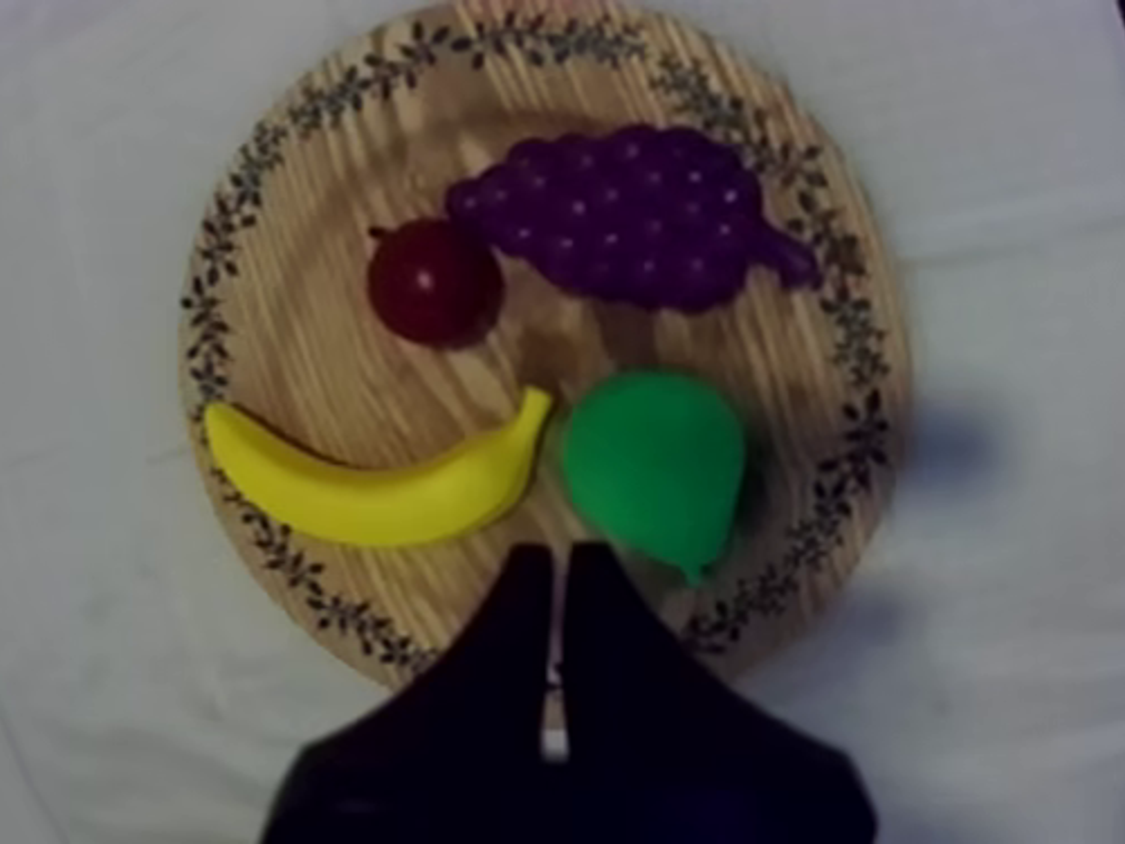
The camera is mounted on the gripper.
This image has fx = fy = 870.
In this image, is the small red fruit narrower than 1 inch?
A. No B. Yes
A
i need the depth for the round wooden board
A. 28.7 inches B. 13.9 inches
B
